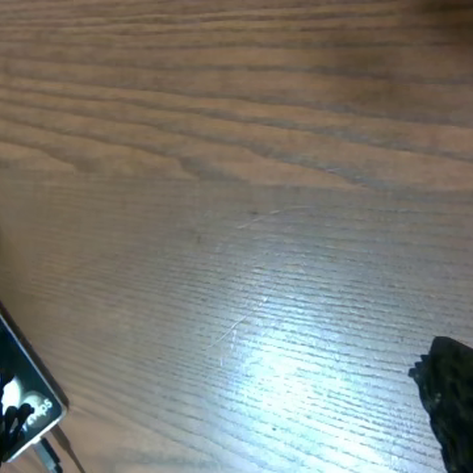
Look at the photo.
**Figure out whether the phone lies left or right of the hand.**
Left, I think.

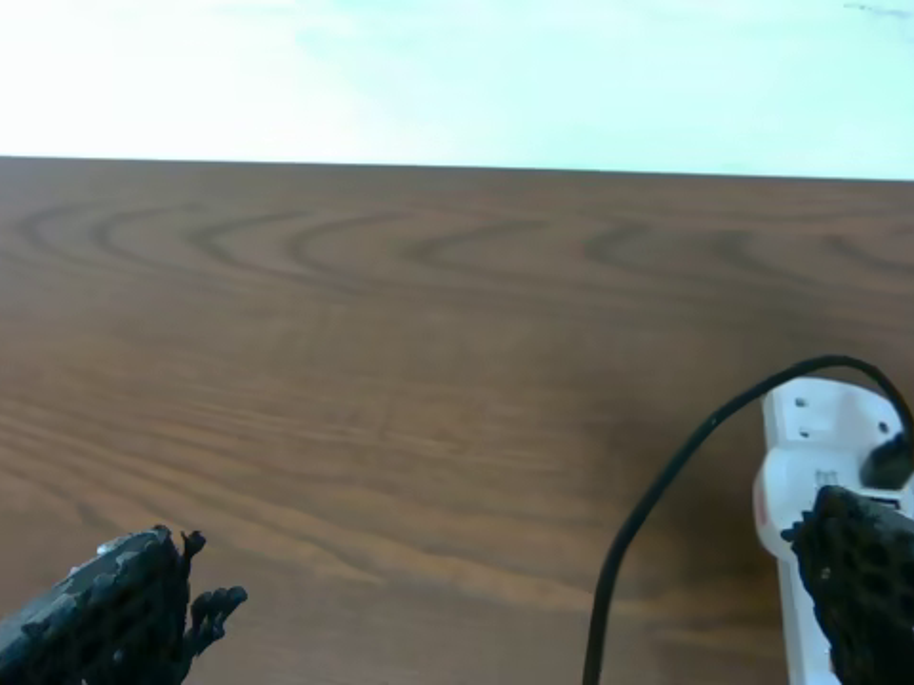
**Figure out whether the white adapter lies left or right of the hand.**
Right, I think.

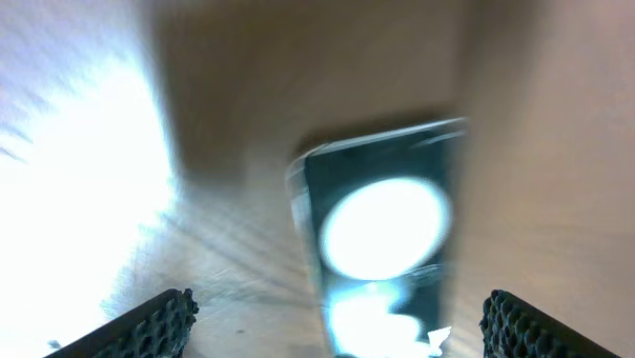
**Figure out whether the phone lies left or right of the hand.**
Right, I think.

